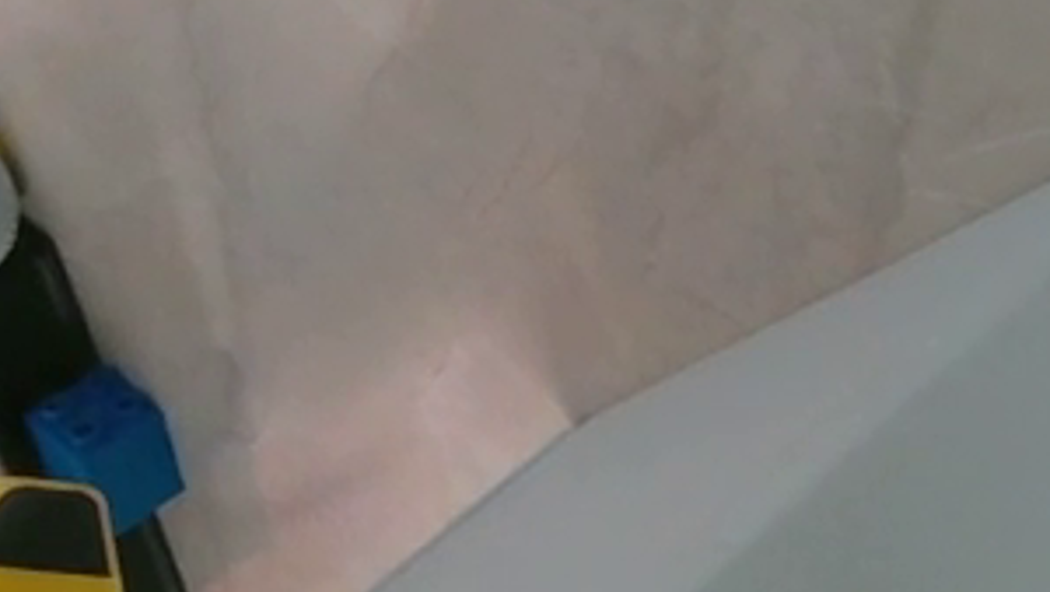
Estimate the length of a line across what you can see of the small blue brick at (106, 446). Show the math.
Actual size ≈ 4.9 cm
Edge pixels: (71, 387), (148, 517)
Size in pixels = √((148 - 71)² + (517 - 387)²) = 151 px
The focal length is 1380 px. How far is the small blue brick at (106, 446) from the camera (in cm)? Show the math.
Depth = focal length · actual size / size in pixels = 1380 · 4.9 / 151 = 44.8 cm
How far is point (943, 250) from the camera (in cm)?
17.0
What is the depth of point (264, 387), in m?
0.372
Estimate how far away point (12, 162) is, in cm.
41.2
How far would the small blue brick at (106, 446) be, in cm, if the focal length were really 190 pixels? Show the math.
Depth = focal length · actual size / size in pixels = 190 · 4.9 / 151 = 6.2 cm
